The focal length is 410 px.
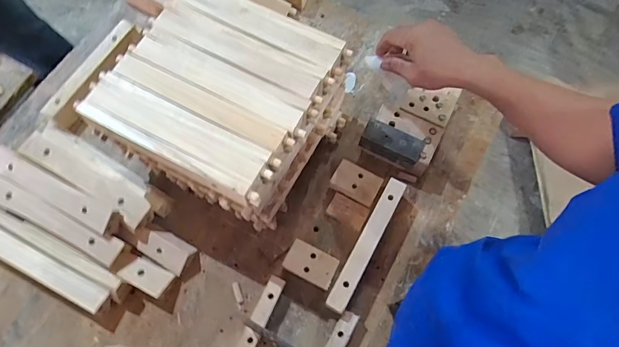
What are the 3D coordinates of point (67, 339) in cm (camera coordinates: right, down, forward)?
(-36.5, 25.0, 61.1)

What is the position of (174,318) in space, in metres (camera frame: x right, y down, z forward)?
(-0.206, 0.221, 0.620)

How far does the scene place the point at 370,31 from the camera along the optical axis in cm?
79.0

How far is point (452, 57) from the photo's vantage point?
1.686 feet

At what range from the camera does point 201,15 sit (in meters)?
0.569

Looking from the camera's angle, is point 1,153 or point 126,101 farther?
point 1,153

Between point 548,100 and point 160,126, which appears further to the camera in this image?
point 160,126

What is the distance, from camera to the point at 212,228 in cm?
66.9

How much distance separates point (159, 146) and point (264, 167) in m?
0.133

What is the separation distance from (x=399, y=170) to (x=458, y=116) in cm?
15.4

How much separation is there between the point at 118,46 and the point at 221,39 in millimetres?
288

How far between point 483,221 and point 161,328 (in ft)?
3.990

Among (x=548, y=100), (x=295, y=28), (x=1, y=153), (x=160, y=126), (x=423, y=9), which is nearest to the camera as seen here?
(x=548, y=100)

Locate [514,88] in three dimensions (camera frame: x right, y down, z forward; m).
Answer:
(0.240, -0.100, 0.476)

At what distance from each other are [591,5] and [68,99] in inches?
81.04

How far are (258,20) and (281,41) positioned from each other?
47 mm

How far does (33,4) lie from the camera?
5.700 ft

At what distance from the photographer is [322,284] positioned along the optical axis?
24.13 inches

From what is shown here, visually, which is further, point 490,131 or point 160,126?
point 490,131

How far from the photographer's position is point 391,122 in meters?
0.664

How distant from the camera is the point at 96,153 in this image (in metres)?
0.694

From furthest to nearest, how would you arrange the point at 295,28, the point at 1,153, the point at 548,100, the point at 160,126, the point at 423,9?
1. the point at 423,9
2. the point at 1,153
3. the point at 295,28
4. the point at 160,126
5. the point at 548,100

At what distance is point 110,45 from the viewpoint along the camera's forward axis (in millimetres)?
723
